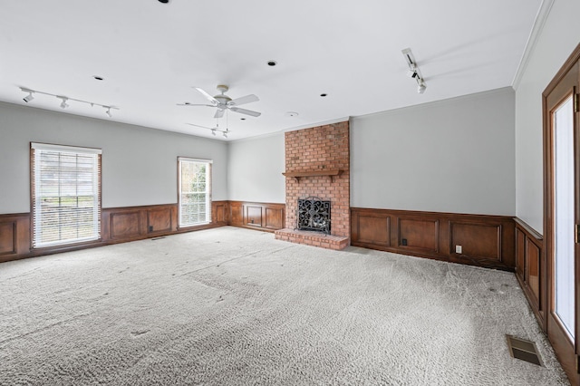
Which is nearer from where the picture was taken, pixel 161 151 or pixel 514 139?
pixel 514 139

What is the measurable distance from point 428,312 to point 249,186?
19.0ft

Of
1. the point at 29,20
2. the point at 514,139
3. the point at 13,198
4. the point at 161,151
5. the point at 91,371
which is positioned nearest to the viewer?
the point at 91,371

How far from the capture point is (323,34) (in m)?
2.48

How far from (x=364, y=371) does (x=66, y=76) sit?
472cm

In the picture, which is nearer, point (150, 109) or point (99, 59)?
point (99, 59)

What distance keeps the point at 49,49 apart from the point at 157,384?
3392 mm

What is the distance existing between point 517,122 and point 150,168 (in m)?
7.20

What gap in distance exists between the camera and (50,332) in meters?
2.30

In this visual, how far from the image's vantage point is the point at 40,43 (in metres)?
2.57

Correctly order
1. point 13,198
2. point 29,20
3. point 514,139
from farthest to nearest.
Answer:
1. point 13,198
2. point 514,139
3. point 29,20

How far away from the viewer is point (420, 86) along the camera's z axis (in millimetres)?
3375

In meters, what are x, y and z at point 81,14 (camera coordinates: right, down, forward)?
(-1.76, -1.50, 2.16)

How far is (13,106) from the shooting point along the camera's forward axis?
176 inches

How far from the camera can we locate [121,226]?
584 cm

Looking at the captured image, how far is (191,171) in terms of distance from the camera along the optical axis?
731 centimetres

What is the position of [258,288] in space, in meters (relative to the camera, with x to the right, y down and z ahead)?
(-0.40, 1.22, 3.27)

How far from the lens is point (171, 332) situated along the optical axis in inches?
90.8

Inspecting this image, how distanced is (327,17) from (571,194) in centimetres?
235

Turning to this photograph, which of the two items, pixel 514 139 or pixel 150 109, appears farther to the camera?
pixel 150 109

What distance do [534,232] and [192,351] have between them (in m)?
3.48

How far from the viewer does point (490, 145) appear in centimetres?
395

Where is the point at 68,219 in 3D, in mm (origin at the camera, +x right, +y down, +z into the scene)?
(-4443, 536, 5133)
